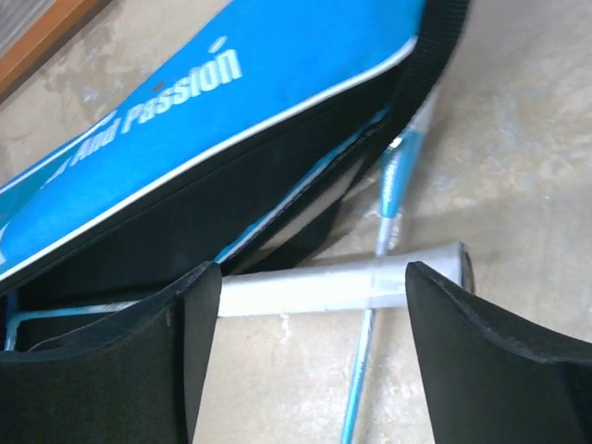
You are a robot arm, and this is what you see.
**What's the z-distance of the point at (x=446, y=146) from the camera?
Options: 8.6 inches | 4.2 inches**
8.6 inches

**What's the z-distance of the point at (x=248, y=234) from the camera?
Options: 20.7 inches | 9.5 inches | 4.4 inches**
9.5 inches

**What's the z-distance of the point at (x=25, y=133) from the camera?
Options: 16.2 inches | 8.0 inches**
16.2 inches

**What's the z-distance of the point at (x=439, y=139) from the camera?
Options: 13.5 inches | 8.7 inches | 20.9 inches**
8.7 inches

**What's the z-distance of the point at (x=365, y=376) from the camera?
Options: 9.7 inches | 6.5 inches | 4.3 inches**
9.7 inches

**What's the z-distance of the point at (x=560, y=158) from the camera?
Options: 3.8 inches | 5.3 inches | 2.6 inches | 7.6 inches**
7.6 inches

